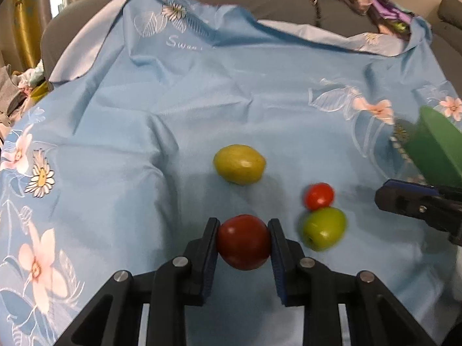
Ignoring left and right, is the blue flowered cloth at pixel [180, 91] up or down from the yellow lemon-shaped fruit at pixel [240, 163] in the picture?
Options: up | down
up
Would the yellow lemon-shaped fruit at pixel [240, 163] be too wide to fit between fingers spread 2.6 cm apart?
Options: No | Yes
Yes
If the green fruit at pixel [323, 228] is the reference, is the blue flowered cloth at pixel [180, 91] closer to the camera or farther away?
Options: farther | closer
farther
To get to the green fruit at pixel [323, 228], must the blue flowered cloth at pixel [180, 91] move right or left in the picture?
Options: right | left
right
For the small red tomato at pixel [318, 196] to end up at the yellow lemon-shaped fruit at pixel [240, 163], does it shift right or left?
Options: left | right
left
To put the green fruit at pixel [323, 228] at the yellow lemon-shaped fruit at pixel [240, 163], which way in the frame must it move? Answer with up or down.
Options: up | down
up
